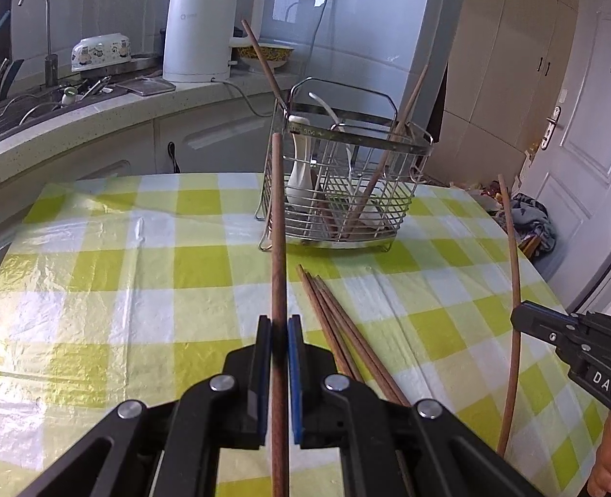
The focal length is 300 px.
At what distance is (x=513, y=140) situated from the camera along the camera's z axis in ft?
6.112

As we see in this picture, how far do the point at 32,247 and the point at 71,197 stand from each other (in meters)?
0.100

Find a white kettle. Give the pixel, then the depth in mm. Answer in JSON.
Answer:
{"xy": [204, 25], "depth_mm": 440}

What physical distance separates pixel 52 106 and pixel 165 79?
246 mm

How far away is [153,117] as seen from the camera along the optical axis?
430 mm

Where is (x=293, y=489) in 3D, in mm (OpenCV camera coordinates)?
(-4, 163, 155)

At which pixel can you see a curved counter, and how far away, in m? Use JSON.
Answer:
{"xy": [39, 132], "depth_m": 0.267}

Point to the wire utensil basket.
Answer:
(344,185)

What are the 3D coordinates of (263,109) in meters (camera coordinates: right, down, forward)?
(-0.104, -0.368, 0.727)

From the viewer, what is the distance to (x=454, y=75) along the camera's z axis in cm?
186.3

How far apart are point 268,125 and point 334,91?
210 mm

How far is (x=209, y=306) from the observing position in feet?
0.833

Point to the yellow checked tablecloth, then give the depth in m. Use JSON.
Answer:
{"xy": [136, 302], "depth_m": 0.236}

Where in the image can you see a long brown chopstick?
[277,243]

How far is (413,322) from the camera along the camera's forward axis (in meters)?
0.292

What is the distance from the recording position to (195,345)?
22.3 cm

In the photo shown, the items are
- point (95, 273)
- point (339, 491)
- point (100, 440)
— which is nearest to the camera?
point (100, 440)

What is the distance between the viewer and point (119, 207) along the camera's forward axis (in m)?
0.315

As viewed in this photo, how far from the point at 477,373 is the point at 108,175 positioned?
0.616 meters

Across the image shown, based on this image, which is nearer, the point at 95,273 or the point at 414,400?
the point at 414,400

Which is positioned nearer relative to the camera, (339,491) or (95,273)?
(339,491)

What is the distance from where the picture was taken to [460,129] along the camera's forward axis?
2.067 m

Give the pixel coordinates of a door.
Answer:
[601, 137]
